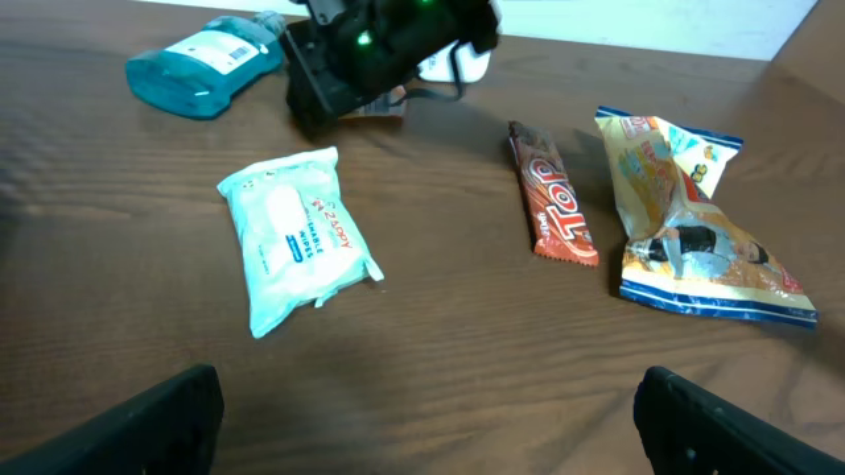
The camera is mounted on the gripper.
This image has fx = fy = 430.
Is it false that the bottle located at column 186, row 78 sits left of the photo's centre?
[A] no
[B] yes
[A]

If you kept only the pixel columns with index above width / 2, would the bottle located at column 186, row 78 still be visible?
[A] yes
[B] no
[B]

